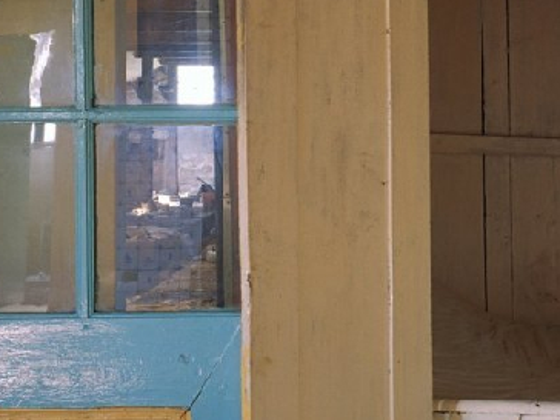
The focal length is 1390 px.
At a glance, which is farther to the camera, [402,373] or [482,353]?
[482,353]

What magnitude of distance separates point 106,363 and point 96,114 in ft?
1.86

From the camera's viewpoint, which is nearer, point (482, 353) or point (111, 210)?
point (111, 210)

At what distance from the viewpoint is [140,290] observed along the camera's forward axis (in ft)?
10.6

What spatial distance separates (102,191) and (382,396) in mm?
789

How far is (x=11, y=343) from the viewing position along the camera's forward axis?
10.7 feet

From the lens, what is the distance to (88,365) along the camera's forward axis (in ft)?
10.6

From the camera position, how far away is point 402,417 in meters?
3.08

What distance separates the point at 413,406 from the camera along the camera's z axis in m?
3.09

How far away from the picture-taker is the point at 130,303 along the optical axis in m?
3.24

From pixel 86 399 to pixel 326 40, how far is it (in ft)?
3.26

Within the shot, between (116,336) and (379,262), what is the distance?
2.09 ft

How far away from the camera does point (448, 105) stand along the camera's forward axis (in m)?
5.81

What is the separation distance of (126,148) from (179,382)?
0.54 m

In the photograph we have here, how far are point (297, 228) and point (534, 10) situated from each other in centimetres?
318

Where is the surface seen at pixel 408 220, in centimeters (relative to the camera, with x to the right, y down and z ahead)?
(28, 2, 307)

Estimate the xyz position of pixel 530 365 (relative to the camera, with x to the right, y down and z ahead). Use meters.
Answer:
(0.91, 0.57, 5.03)

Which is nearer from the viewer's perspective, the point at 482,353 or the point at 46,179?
the point at 46,179

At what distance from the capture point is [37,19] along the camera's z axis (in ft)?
10.6

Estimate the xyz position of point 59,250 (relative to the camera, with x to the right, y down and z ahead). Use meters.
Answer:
(-0.50, 0.09, 3.26)

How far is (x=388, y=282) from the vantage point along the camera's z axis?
305 centimetres
